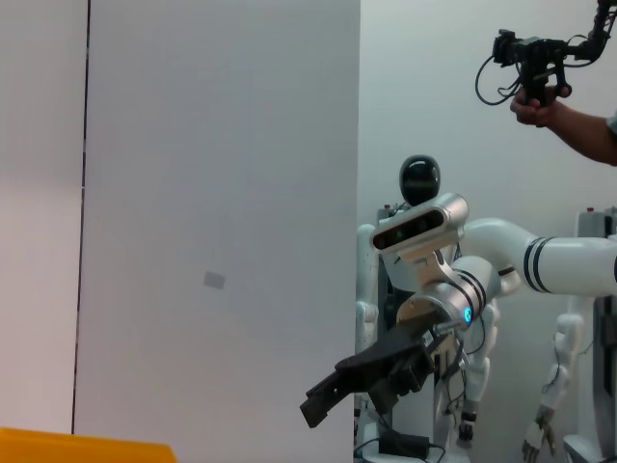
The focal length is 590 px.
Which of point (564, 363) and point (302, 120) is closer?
point (302, 120)

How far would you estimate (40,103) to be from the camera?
77.8 cm

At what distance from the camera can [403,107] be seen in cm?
262.6

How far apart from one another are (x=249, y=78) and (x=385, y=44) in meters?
1.933

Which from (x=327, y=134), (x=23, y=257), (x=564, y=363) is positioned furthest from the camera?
(x=564, y=363)

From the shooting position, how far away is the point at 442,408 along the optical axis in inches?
96.49

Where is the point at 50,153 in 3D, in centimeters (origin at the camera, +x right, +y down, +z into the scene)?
(-33.7, -10.8, 79.5)

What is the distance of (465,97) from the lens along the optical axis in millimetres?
2596

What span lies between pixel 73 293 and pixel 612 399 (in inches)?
86.68

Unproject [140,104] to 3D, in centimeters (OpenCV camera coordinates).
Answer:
(-23.7, -19.0, 86.7)

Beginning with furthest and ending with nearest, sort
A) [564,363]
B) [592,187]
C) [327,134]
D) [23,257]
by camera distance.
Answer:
[592,187] > [564,363] > [327,134] > [23,257]

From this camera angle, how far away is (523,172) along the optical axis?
101.75 inches

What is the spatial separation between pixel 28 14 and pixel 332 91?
0.407 meters

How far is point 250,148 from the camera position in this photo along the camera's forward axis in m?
0.843

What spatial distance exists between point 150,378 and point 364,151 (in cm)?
197.8

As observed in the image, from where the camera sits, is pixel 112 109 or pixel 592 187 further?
pixel 592 187

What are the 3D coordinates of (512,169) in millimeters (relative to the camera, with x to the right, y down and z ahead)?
(921, -285, 2589)

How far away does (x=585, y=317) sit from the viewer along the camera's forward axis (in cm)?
228.5

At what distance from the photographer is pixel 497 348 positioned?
262.5cm

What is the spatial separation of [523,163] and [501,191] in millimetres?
149

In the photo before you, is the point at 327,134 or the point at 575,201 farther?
the point at 575,201

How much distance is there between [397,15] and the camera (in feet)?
8.580

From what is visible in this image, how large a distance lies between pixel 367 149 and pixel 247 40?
6.061ft
